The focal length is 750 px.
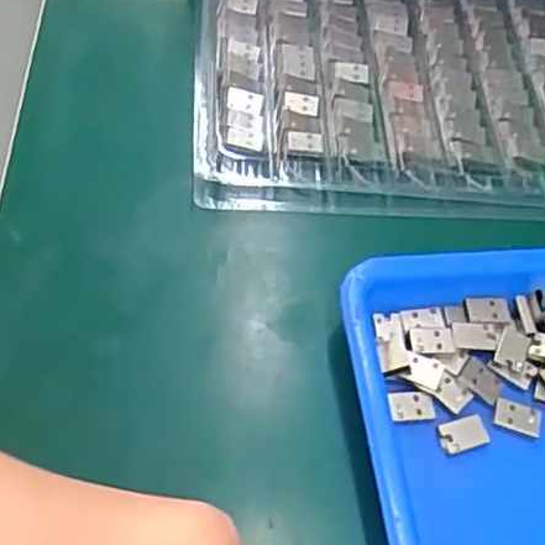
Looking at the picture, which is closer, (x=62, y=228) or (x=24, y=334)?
(x=24, y=334)

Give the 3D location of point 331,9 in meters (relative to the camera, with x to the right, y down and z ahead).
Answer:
(0.033, -0.147, 0.420)

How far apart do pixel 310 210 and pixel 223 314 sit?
0.236 feet

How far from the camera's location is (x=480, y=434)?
29.7 cm

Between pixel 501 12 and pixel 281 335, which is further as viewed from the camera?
pixel 501 12

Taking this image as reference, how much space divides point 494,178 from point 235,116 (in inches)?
5.02

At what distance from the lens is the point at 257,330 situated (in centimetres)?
31.7

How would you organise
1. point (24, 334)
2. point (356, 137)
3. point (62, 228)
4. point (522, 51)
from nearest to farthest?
point (24, 334)
point (62, 228)
point (356, 137)
point (522, 51)

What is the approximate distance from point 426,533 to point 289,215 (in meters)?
0.15

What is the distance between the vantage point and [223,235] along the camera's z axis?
343 millimetres

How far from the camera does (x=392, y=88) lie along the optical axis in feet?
1.29

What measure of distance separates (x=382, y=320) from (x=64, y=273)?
0.450ft

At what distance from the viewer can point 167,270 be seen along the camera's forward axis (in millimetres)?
327

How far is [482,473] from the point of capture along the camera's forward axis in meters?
0.29

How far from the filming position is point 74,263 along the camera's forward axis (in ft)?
1.06

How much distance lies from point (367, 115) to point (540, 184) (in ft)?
0.30

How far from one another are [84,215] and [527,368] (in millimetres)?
203

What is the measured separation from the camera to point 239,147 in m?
0.36

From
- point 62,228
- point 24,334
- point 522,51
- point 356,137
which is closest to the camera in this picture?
point 24,334

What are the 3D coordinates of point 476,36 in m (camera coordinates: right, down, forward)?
(0.112, -0.130, 0.418)

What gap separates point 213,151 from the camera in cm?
35.1

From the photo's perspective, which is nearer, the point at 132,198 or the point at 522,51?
the point at 132,198

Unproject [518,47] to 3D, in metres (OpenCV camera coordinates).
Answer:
(0.134, -0.123, 0.417)
